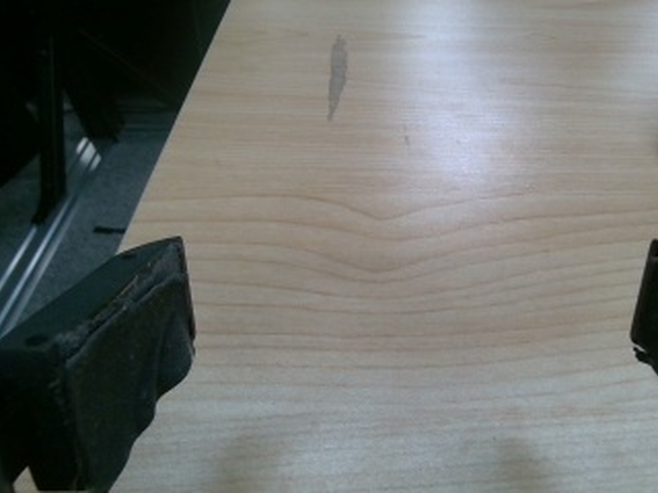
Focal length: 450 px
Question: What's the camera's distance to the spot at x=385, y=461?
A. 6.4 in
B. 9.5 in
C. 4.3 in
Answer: C

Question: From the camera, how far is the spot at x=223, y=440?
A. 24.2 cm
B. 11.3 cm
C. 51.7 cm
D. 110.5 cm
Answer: B

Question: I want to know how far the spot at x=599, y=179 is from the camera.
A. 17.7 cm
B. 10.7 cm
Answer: A

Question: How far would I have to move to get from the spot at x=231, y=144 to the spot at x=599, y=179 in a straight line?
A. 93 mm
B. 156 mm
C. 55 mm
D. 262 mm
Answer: B

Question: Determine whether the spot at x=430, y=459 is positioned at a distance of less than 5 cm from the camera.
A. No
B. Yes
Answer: A

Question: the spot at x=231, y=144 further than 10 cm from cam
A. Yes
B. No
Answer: A

